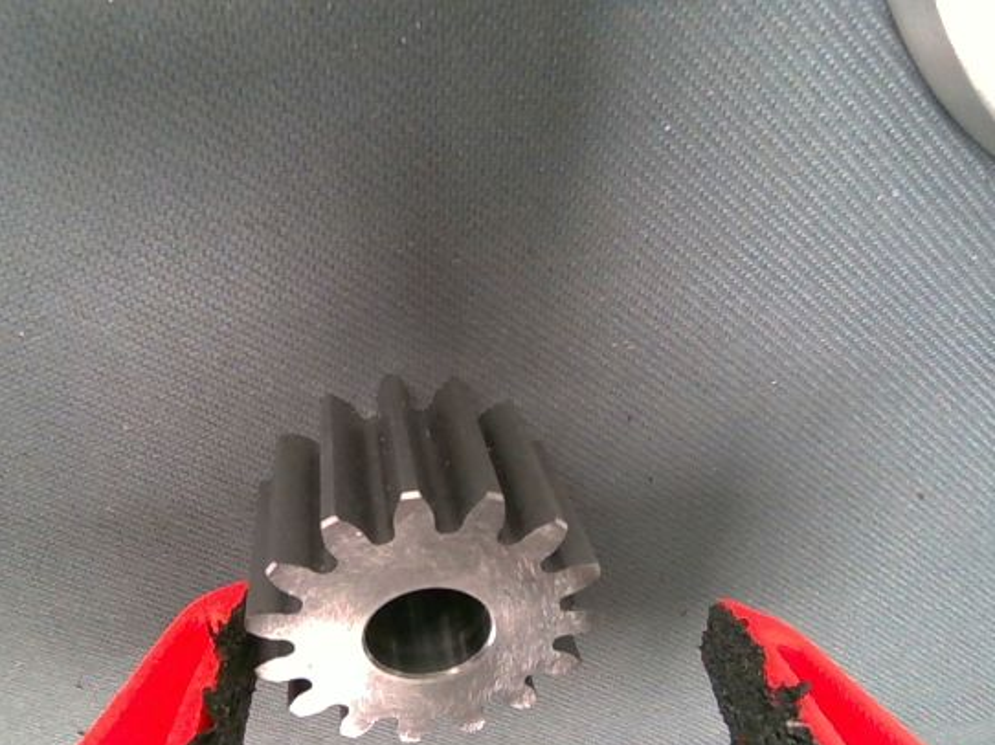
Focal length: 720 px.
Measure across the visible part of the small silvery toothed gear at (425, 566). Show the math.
Actual size: about 4.5 cm
Endpoints: (406, 739), (446, 384)
Size in pixels = sqrt((446 - 406)^2 + (739 - 384)^2) = 357 px
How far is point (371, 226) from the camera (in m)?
0.08
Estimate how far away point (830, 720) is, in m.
0.07
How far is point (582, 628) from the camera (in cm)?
8.3
